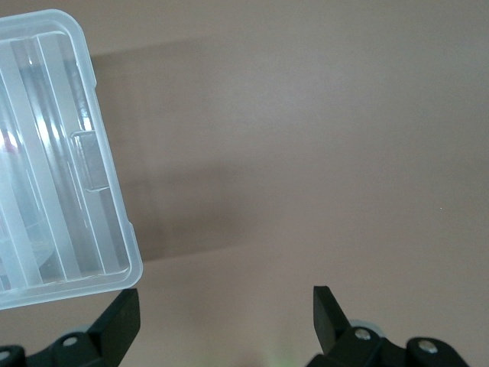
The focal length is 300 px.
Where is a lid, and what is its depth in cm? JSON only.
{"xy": [53, 153], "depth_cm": 49.6}
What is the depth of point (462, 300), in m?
0.662
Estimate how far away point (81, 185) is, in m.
0.504
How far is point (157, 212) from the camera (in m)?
0.614
